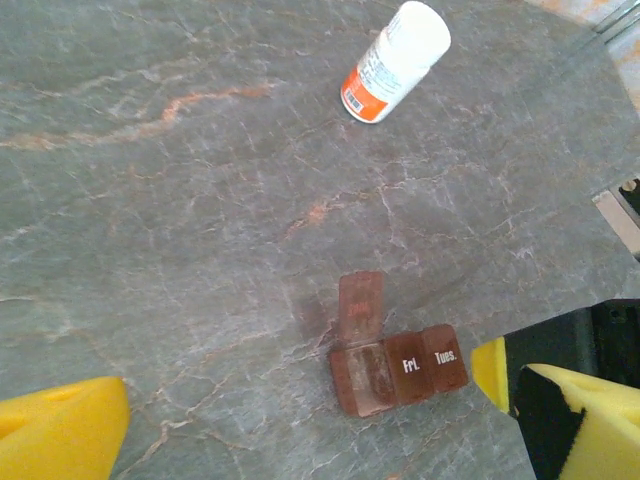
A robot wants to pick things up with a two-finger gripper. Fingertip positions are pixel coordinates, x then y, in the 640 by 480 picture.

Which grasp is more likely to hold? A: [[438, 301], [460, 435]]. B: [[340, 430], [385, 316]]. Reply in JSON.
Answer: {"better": "B", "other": "off_balance"}

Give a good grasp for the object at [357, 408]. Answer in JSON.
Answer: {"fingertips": [[385, 324], [409, 413]]}

